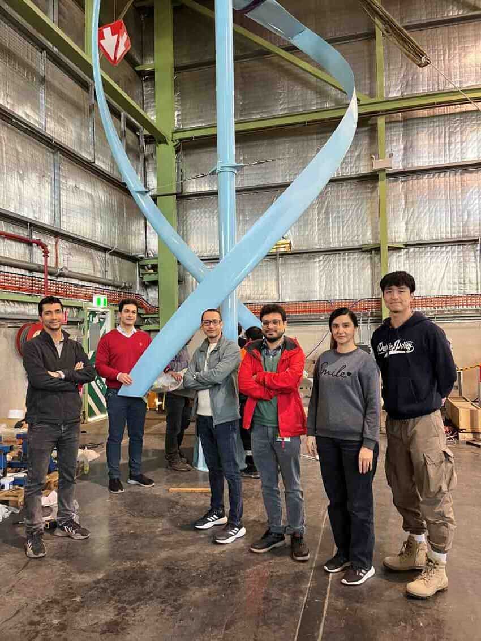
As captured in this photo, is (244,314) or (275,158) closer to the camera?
(244,314)

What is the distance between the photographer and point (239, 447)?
2898mm

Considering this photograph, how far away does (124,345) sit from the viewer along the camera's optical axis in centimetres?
371

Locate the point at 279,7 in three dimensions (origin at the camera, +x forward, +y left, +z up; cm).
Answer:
(437, -38, 304)

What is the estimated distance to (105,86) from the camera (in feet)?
22.9

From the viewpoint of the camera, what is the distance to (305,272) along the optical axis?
28.3 ft

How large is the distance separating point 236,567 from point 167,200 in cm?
754

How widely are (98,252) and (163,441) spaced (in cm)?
390

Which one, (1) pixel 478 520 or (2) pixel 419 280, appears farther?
(2) pixel 419 280

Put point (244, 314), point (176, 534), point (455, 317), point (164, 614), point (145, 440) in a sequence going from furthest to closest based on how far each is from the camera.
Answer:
1. point (455, 317)
2. point (145, 440)
3. point (244, 314)
4. point (176, 534)
5. point (164, 614)

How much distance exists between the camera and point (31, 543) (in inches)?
103

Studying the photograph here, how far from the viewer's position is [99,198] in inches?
315

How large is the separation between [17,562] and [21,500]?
0.79m

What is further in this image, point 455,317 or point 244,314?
point 455,317

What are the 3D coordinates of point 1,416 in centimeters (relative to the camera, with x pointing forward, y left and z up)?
(539, 287, -115)

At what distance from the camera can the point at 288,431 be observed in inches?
97.8

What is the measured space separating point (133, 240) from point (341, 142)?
237 inches

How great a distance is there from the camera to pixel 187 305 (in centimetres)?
358

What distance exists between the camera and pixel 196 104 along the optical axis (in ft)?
29.6

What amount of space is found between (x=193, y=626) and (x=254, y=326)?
303 centimetres

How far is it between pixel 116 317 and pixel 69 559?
19.6 ft

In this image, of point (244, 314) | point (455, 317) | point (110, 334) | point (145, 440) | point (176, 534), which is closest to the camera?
point (176, 534)

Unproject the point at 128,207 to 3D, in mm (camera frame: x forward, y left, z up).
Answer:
(8945, 2236, 2253)
